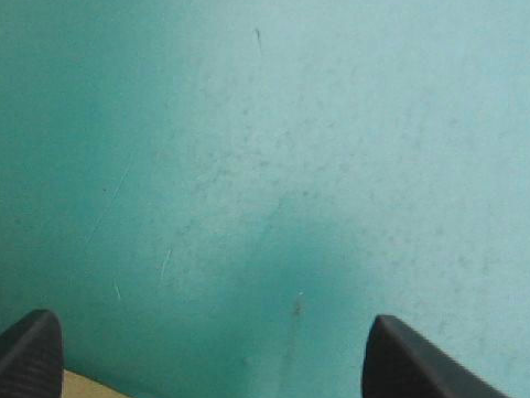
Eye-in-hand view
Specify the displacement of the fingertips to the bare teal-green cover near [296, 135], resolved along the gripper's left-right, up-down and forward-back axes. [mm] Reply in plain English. 44 mm to the right, 10 mm up and 170 mm forward in the gripper frame.
